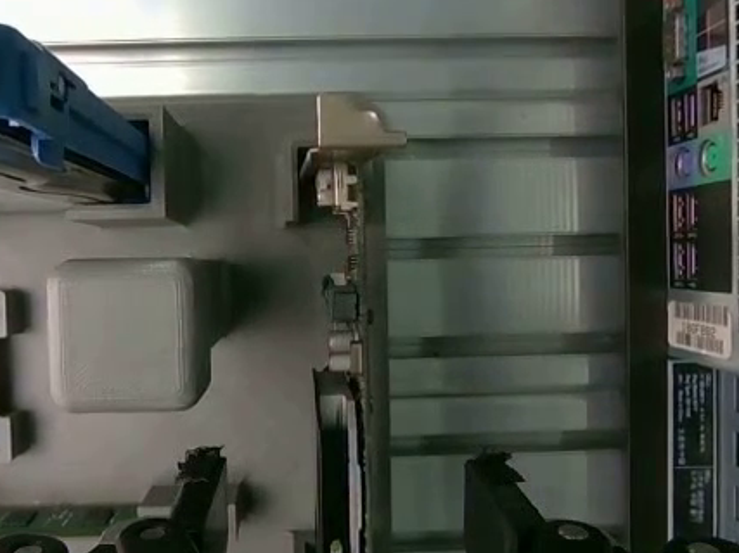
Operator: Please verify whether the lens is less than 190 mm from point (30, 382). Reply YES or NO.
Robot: NO.
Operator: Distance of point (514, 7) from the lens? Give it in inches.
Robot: 10.8 in.
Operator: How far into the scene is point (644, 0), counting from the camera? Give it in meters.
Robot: 0.261 m.
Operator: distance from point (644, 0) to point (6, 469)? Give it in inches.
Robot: 11.9 in.
